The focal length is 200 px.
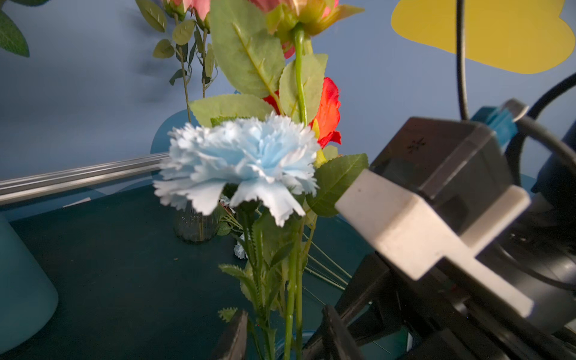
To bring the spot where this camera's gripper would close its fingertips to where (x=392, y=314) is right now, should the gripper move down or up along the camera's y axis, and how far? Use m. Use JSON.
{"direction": "down", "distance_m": 0.024}

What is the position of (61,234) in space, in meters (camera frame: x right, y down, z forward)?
(-0.415, 0.071, 0.373)

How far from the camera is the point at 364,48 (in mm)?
551

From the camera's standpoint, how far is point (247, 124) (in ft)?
0.233

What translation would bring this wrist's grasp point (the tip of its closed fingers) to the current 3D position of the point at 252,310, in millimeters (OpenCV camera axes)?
(-58, 152, 276)

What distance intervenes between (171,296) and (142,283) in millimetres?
56

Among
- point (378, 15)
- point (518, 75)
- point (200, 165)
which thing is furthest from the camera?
point (378, 15)

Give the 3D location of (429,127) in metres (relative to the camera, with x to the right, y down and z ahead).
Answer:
(0.054, -0.023, 0.075)

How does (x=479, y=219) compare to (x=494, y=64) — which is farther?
(x=494, y=64)

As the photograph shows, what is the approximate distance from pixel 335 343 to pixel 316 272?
1.429 feet

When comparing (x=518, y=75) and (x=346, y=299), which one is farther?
(x=518, y=75)

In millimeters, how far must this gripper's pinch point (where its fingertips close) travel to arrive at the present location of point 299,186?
56

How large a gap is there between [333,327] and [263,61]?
5.37 inches

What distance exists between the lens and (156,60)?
0.437m

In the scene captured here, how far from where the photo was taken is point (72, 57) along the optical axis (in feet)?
1.123

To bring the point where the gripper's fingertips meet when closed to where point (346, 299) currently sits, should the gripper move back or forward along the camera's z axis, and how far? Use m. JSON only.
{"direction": "forward", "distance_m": 0.036}

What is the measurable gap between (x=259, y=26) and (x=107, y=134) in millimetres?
484

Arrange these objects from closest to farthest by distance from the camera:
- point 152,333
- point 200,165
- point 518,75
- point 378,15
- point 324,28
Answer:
point 200,165 → point 324,28 → point 152,333 → point 518,75 → point 378,15

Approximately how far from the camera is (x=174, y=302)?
0.342 metres

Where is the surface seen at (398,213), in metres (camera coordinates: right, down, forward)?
(0.038, 0.006, 0.067)

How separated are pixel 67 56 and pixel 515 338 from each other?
0.597 meters

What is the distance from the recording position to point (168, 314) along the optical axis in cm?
32.6

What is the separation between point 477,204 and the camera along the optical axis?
67mm

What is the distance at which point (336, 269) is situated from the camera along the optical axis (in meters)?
0.508

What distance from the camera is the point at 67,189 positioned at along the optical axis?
38.7cm

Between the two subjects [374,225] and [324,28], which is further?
[324,28]

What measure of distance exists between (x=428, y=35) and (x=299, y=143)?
62.5 centimetres
